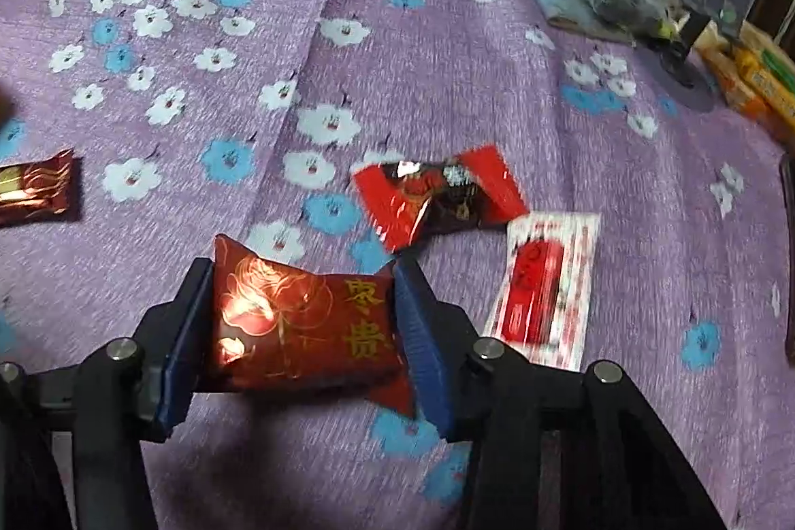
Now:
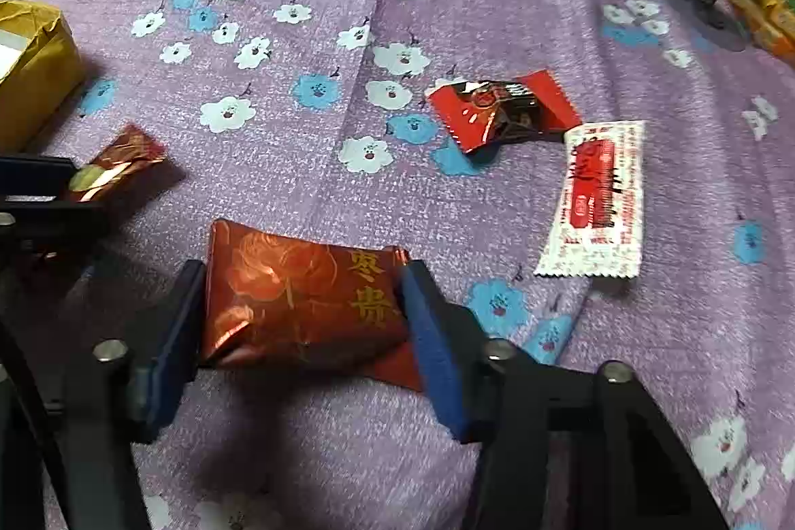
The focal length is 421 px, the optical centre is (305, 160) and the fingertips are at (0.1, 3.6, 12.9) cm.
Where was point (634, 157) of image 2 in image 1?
[584, 264]
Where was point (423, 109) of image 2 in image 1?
[347, 189]
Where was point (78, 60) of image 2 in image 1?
out of view
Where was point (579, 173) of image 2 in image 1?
[518, 280]
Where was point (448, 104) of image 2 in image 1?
[376, 188]
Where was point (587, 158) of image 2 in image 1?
[529, 264]
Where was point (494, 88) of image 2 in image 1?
[430, 174]
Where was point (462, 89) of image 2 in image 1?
[393, 172]
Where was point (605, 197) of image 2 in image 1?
[545, 314]
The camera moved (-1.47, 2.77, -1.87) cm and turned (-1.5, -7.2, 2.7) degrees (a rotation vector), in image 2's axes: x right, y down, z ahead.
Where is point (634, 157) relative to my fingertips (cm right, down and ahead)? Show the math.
Same point in image 1: (584, 264)
Lens distortion: too large to triangulate
Depth ≈ 11.9 cm
Right of the camera ≈ 12.0 cm
Down from the camera ≈ -0.1 cm
Offset = (right, down, depth) - fingertips = (12.0, -0.1, 11.9) - (0.1, 3.6, 12.9) = (11.9, -3.7, -1.0) cm
Between the fingers? no
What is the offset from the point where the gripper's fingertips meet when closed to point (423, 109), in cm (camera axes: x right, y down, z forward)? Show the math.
Same point in image 1: (347, 189)
Lens distortion: small
Corrected for the turn = (347, 189) rotated by (1.5, 7.2, -2.7) degrees = (402, 175)
Disparity in y = 175 - 109 = 66 px
Pixels from centre = 175 - 160 = 15 px
Depth = (focal length × move down - pixels from centre × move ahead) / disparity = (421 × 2.77 - 15 × (-1.87)) / 66 = (1166.17 - (-28.05)) / 66 = 1194.22 / 66 = 18.1 cm
Right of the camera ≈ 5.3 cm
Down from the camera ≈ -2.3 cm
Offset = (right, down, depth) - fingertips = (5.3, -2.3, 18.1) - (0.1, 3.6, 12.9) = (5.2, -5.9, 5.2) cm
Between the fingers? no
